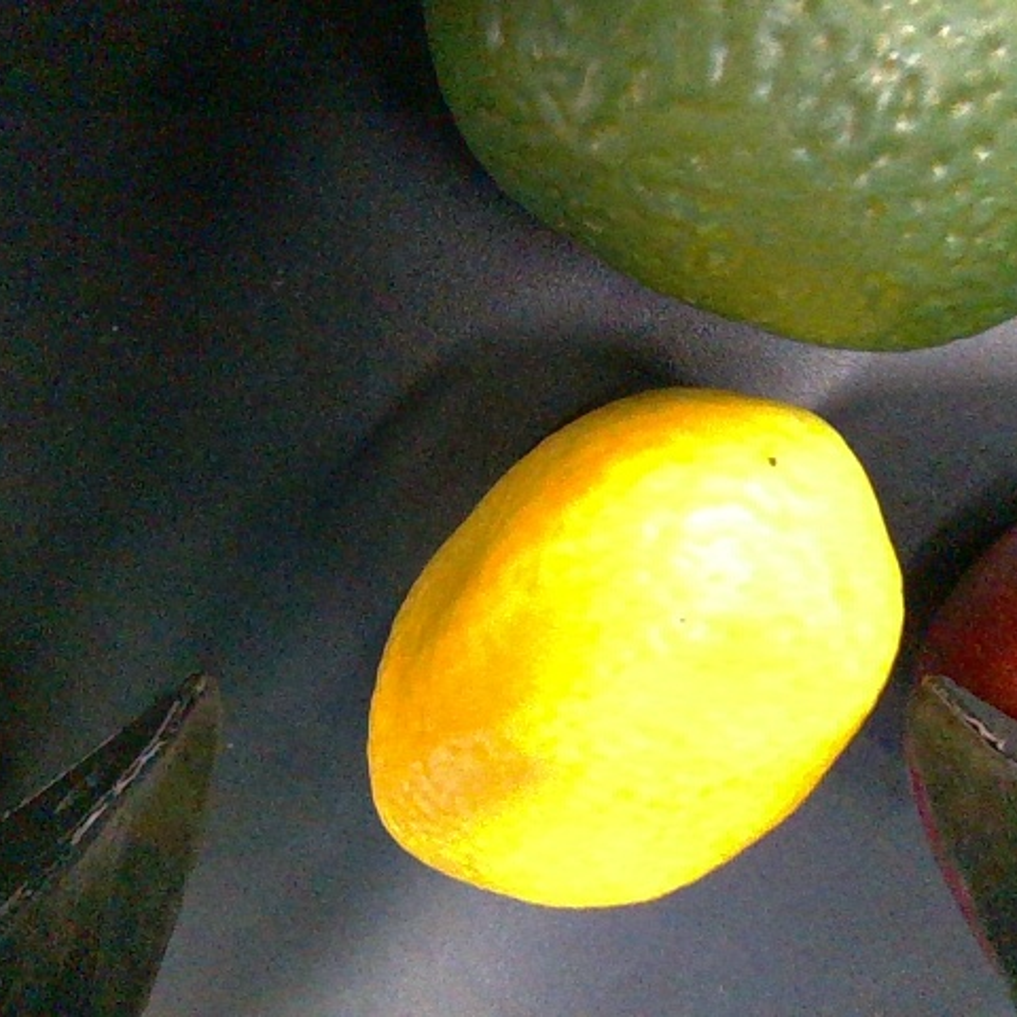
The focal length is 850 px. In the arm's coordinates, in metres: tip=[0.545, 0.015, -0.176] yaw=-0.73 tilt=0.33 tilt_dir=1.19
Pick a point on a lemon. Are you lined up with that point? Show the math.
Lemon: at (638, 647)
Where the gripper would land: (556, 707)
Error right in the image: about 0.009 m
Error up in the image: about 0.009 m
Image right, in the arm's axes = (cos(yaw), sin(yaw)) = (cos(-0.73), sin(-0.73)) = (0.745, -0.667)
Image up, in the arm's axes = (-sin(yaw), cos(yaw)) = (0.667, 0.745)
Move = error right * image right + error up * image up = 0.009 * (0.745, -0.667) + 0.009 * (0.667, 0.745) = (0.013, 0.001) m
Target = tip + move = (0.545, 0.015) + (0.013, 0.001) = (0.558, 0.016) m
Distance to move = sqrt(0.013^2 + 0.001^2) = 0.013 m
Lined up (within 0.02 m)? 0.013 < 0.02, so yes
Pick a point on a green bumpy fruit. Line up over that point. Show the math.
Green bumpy fruit: at (808, 149)
Where the gripper would land: (556, 707)
Error right in the image: about 0.020 m
Error up in the image: about 0.060 m
Image right, in the arm's axes = (cos(yaw), sin(yaw)) = (cos(-0.73), sin(-0.73)) = (0.745, -0.667)
Image up, in the arm's axes = (-sin(yaw), cos(yaw)) = (0.667, 0.745)
Move = error right * image right + error up * image up = 0.020 * (0.745, -0.667) + 0.060 * (0.667, 0.745) = (0.055, 0.031) m
Target = tip + move = (0.545, 0.015) + (0.055, 0.031) = (0.600, 0.046) m
Distance to move = sqrt(0.055^2 + 0.031^2) = 0.063 m
Lined up already (within 0.02 m)? 0.063 >= 0.02, so no
